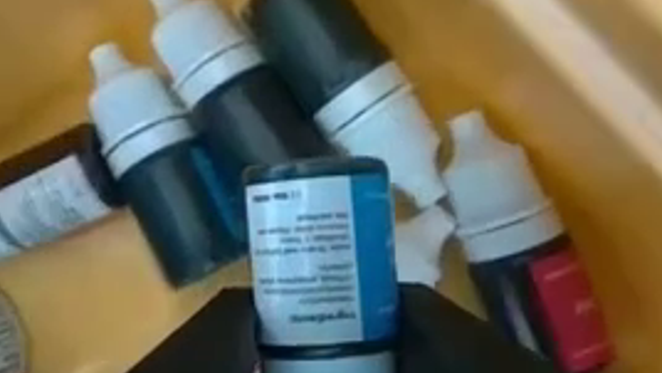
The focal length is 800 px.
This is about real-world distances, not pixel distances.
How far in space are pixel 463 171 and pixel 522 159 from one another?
11mm

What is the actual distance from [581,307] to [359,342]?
0.06m

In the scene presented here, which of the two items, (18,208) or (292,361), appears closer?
(292,361)

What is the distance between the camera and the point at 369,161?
3.95 inches

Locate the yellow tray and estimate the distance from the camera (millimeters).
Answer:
(613, 3), 92 millimeters

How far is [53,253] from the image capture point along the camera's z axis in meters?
0.16

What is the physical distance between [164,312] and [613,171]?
8.8 centimetres

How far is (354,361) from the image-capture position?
98 mm

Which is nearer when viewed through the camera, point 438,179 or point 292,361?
point 292,361

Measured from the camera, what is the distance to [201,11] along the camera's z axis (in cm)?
14.5

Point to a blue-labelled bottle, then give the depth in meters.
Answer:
(317,285), 0.098 meters

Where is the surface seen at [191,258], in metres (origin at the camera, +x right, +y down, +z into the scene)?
(-0.026, 0.013, 0.145)

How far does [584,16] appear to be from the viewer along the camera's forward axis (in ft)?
0.33

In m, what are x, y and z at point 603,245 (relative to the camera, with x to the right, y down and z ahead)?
(0.049, 0.011, 0.153)

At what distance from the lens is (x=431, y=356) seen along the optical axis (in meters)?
0.09

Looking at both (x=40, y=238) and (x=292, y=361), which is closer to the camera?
(x=292, y=361)

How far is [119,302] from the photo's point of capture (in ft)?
0.53

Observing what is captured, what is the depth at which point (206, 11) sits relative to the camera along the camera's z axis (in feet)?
0.48

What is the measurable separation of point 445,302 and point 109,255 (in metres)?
0.09
